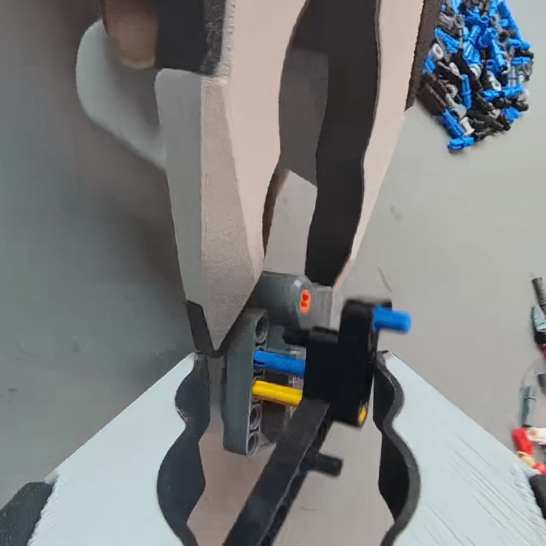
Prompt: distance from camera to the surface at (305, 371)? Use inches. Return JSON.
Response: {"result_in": 5.5}

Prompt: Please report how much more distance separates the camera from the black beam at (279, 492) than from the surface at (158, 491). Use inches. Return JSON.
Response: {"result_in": 1.3}

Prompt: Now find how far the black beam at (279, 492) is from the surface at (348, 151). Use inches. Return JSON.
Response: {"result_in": 3.8}

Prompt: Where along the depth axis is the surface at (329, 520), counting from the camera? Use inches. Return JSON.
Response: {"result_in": 7.6}

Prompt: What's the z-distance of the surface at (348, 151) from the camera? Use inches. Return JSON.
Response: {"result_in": 6.6}

